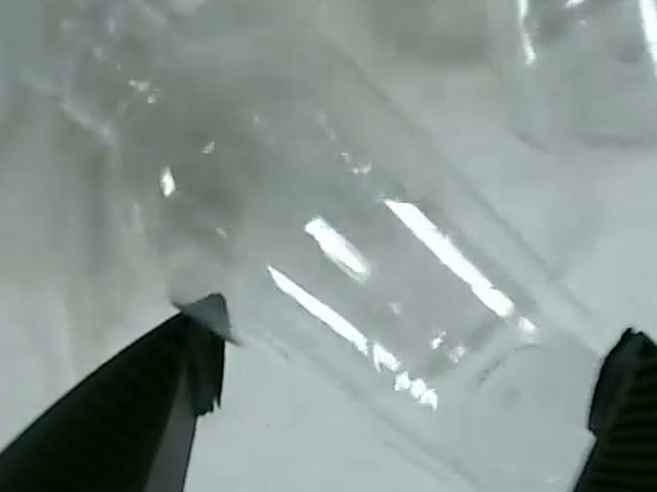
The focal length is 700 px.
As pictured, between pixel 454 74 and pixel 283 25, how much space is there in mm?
36

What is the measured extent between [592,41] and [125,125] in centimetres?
9.6

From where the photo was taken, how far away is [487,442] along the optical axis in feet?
0.640

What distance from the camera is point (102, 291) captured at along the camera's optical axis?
157 millimetres

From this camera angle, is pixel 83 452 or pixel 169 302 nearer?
pixel 83 452

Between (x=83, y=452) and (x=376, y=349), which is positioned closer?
(x=83, y=452)

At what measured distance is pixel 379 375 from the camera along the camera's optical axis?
0.593 feet

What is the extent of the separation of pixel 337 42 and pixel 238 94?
0.022m

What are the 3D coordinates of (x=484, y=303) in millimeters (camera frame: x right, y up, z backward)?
(38, -14, -173)

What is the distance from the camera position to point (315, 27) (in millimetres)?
137

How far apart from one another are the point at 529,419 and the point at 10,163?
5.67 inches

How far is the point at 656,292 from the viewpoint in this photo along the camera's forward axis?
17.3 cm

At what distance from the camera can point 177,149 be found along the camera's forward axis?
0.148 metres

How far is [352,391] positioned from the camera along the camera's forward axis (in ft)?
0.597

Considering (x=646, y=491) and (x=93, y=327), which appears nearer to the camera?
(x=646, y=491)

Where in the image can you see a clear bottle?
(349, 236)

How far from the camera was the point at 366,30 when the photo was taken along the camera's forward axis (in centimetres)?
13.8

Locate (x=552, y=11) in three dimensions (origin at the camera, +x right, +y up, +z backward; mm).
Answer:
(44, 46, -143)
